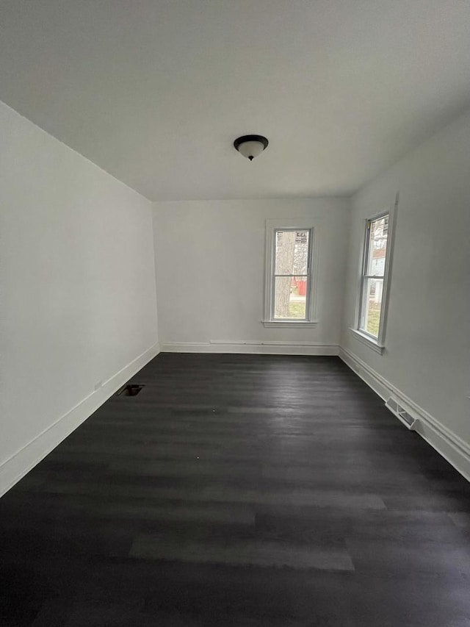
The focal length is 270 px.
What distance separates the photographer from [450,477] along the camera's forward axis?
181 cm

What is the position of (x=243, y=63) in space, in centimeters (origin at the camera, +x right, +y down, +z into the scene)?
(4, -128, 136)

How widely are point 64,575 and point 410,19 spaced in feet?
9.50

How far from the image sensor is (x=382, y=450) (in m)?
2.08

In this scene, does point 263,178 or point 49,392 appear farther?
point 263,178

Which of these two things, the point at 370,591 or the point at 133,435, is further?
the point at 133,435

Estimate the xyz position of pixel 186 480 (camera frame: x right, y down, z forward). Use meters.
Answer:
(-0.33, 1.12, 1.80)

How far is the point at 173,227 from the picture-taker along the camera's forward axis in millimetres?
4184

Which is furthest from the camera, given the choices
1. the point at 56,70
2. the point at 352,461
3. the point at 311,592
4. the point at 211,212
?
the point at 211,212

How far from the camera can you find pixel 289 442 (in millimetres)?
2182

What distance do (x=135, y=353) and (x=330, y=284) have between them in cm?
309

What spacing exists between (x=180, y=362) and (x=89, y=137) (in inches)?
114

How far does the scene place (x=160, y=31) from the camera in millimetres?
1174

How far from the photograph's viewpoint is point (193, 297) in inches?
172

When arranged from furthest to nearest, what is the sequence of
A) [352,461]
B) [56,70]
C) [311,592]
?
1. [352,461]
2. [56,70]
3. [311,592]

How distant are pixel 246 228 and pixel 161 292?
1.71m

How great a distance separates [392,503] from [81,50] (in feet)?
9.67

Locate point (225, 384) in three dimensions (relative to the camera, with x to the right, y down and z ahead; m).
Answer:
(-0.11, 0.86, 3.26)

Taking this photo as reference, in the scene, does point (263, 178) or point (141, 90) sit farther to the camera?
point (263, 178)

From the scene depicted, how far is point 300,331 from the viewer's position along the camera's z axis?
437cm

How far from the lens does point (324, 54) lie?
1.30 meters

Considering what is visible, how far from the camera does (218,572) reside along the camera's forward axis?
4.09ft

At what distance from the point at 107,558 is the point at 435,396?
2425 mm
